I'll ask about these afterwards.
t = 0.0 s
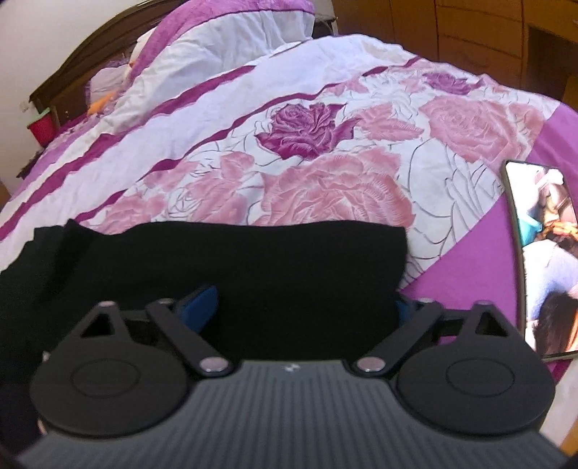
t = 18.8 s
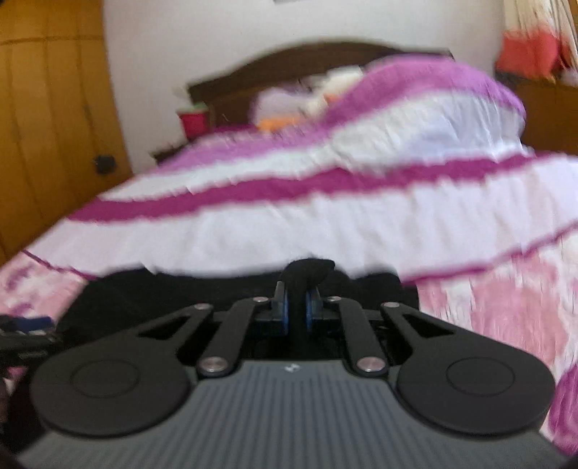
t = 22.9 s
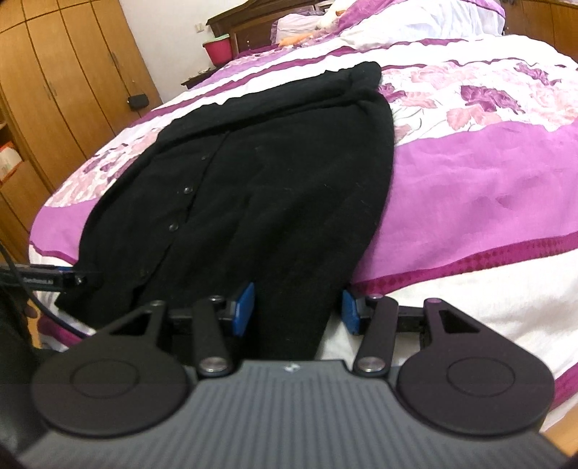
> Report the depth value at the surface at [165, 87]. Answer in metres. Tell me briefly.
I'd estimate 2.472 metres.
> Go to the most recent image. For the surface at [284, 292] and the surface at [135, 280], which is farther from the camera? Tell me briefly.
The surface at [135, 280], I'd say.
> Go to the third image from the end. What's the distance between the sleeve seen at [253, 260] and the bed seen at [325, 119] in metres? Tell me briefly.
They're about 0.194 metres apart.
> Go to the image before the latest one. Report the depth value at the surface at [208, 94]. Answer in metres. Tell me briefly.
Somewhere near 1.991 metres.
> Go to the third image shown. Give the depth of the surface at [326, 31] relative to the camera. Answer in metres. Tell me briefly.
It's 1.213 metres away.
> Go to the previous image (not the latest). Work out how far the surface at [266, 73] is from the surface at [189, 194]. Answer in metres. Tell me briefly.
I get 1.610 metres.
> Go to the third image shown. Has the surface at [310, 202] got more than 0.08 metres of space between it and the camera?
Yes
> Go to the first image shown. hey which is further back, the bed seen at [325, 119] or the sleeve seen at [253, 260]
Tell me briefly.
The more distant is the bed.
